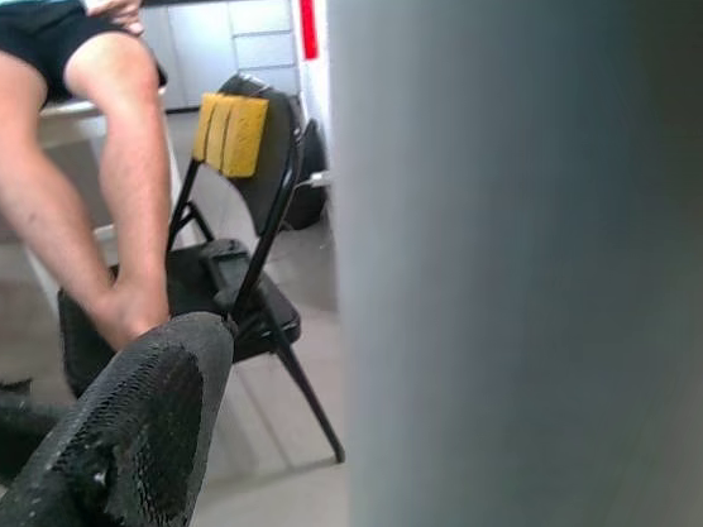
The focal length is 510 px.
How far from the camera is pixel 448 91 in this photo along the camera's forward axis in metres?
0.075

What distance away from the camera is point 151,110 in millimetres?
818

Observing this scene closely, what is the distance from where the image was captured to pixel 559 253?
0.240 ft

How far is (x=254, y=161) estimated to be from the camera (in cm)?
79.8

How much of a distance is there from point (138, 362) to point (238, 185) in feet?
2.570

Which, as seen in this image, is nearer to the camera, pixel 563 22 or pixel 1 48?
pixel 563 22

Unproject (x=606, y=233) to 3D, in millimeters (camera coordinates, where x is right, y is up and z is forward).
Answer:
(35, 4, 71)

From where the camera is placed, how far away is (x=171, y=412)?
2.81 inches

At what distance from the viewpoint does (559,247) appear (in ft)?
0.240

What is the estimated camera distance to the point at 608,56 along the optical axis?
94 millimetres

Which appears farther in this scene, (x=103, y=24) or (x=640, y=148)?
(x=103, y=24)

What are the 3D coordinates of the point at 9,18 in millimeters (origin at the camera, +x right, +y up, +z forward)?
(-575, 412, 854)

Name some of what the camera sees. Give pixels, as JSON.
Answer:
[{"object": "black chair", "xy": [245, 272]}]

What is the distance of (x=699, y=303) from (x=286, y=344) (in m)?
0.832

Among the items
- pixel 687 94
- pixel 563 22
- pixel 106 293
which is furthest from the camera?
pixel 106 293

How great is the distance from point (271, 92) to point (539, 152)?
75.8 cm

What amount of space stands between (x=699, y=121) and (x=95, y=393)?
87 millimetres

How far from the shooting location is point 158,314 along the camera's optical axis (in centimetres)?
78.2
